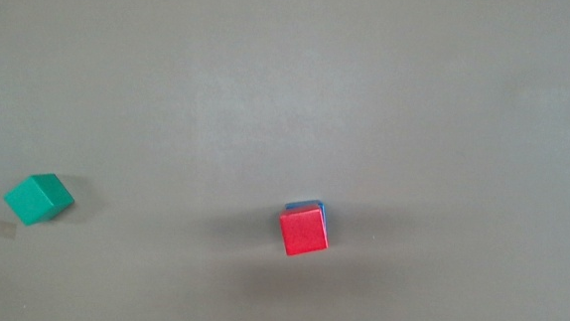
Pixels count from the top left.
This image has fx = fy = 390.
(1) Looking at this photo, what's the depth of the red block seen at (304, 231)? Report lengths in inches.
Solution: 17.5 inches.
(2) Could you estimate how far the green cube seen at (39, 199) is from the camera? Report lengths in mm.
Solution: 490 millimetres.
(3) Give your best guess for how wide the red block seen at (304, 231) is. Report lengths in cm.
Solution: 4.9 centimetres.
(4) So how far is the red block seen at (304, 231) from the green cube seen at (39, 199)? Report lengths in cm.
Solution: 34.4 centimetres.
